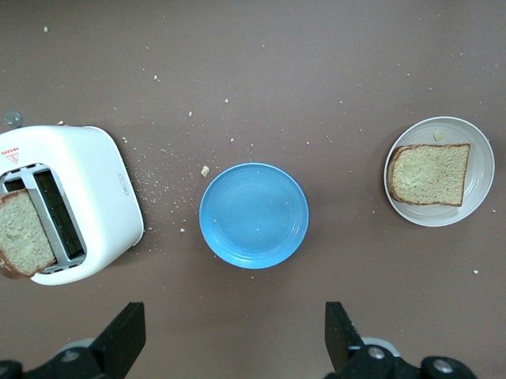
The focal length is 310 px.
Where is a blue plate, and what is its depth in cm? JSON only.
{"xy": [254, 205], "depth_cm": 56.8}
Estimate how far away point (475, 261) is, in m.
0.59
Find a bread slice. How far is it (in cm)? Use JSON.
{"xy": [425, 174], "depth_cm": 53.9}
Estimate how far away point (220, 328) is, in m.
0.62
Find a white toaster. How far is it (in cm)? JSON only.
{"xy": [71, 170], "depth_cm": 40.7}
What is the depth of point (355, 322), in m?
0.61
